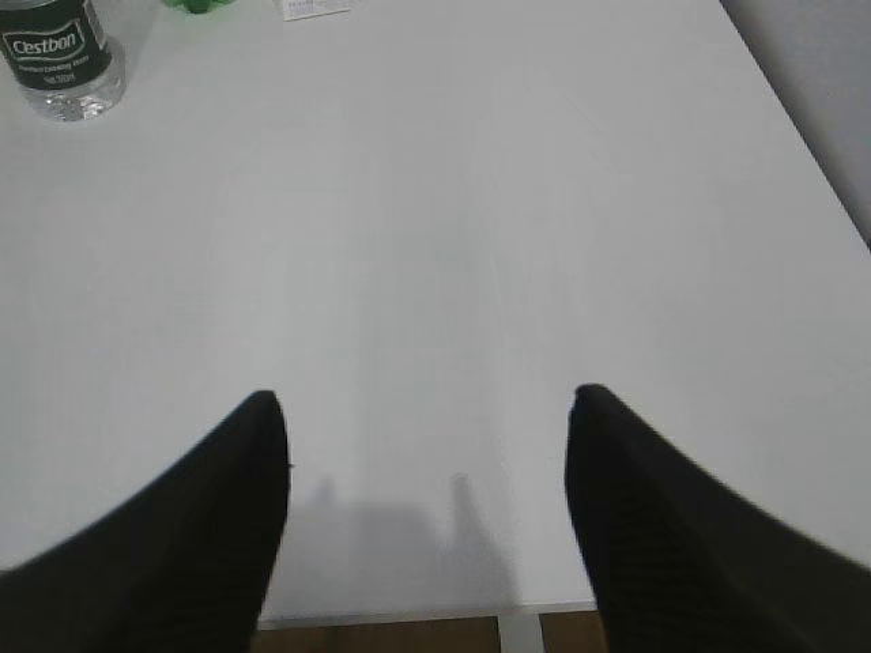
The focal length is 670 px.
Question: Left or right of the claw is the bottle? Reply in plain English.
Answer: Aligning the TCP with the bottle requires a shift to the left.

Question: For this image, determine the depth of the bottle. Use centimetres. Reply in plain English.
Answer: The z-distance from the camera to the bottle is 36.7 cm.

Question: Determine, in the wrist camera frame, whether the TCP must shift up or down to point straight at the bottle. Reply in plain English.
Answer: In the wrist camera image, pointing straight at the bottle requires the gripper to move up.

